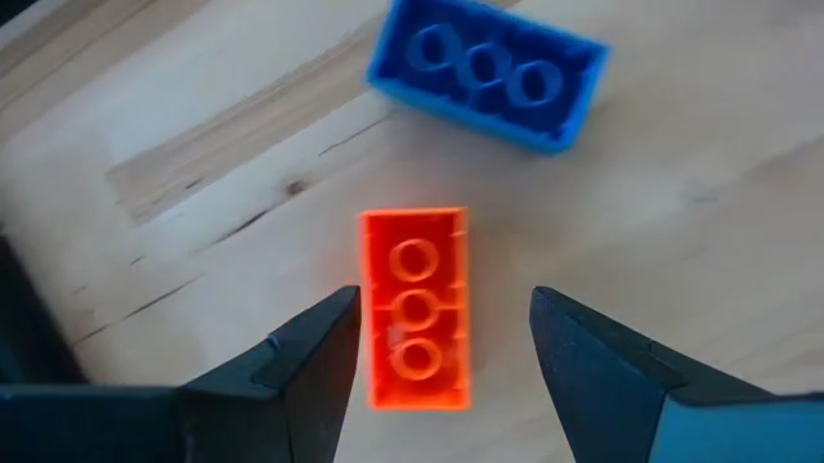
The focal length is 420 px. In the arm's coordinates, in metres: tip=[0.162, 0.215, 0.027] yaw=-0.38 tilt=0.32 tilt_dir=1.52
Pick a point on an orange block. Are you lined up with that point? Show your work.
Orange block: pixel (416, 300)
Where the gripper would land: (455, 294)
Gap right in the picture ≈ -0.012 m
Gap up in the picture ≈ -0.002 m
Picture right, in the arm's axes = (cos(yaw), sin(yaw)) = (cos(-0.38), sin(-0.38)) = (0.929, -0.371)
Picture up, in the arm's axes = (-sin(yaw), cos(yaw)) = (0.371, 0.929)
Move = gap right * picture right + gap up * picture up = -0.012 * (0.929, -0.371) + (-0.002) * (0.371, 0.929) = (-0.012, 0.003) m
Goal = tip + move = (0.162, 0.215) + (-0.012, 0.003) = (0.150, 0.218) m
Length of the move = sqrt((-0.012)^2 + 0.003^2) = 0.012 m
Lined up (within 0.02 m)? 0.012 < 0.02, so yes
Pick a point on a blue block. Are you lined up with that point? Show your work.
Blue block: pixel (491, 70)
Where the gripper would land: (455, 294)
Gap right in the picture ≈ 0.011 m
Gap up in the picture ≈ 0.069 m
Picture right, in the arm's axes = (cos(yaw), sin(yaw)) = (cos(-0.38), sin(-0.38)) = (0.929, -0.371)
Picture up, in the arm's axes = (-sin(yaw), cos(yaw)) = (0.371, 0.929)
Move = gap right * picture right + gap up * picture up = 0.011 * (0.929, -0.371) + 0.069 * (0.371, 0.929) = (0.036, 0.060) m
Goal = tip + move = (0.162, 0.215) + (0.036, 0.060) = (0.198, 0.275) m
Length of the move = sqrt(0.036^2 + 0.060^2) = 0.070 m
Lined up (within 0.02 m)? 0.070 >= 0.02, so no
